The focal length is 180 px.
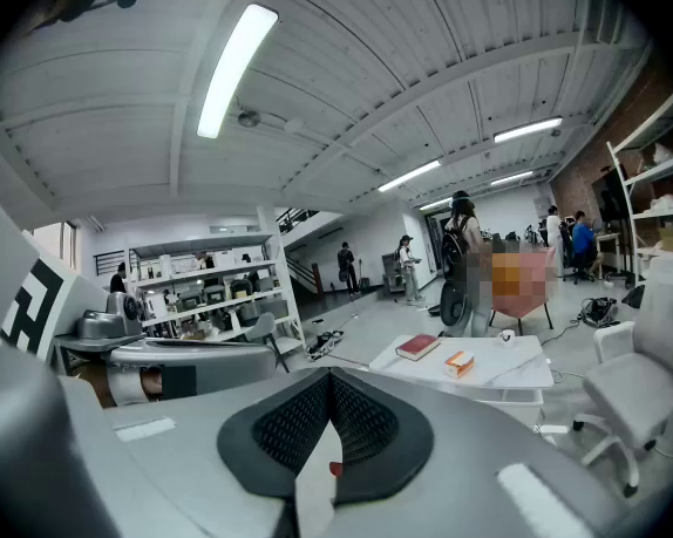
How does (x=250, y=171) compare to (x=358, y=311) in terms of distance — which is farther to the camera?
(x=358, y=311)

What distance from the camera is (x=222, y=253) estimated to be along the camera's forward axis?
6.585ft

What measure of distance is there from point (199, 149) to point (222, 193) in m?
0.878

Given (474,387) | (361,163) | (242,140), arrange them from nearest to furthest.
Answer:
(474,387) → (242,140) → (361,163)

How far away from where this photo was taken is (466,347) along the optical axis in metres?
0.916

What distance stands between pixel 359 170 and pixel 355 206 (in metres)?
1.655

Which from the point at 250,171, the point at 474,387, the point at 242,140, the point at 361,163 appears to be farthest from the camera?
the point at 361,163

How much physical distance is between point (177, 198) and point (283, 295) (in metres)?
2.205

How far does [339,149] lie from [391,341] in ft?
8.883

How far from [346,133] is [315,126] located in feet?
1.377

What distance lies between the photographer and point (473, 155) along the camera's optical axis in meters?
2.578

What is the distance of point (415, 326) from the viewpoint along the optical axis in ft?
8.193

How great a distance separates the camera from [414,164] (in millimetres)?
3194

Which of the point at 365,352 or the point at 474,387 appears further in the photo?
the point at 365,352

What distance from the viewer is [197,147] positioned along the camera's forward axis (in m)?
1.564

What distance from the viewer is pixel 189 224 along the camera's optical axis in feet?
16.871

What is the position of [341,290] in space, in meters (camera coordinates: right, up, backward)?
(0.166, -0.657, -5.454)

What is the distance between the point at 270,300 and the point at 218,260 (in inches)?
34.68

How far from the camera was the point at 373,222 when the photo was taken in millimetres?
5451

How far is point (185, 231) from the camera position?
503.5 cm

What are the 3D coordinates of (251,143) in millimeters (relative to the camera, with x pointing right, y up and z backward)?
(-1064, 1618, -1876)

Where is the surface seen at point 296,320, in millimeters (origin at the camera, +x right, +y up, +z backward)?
(-609, -779, -2562)
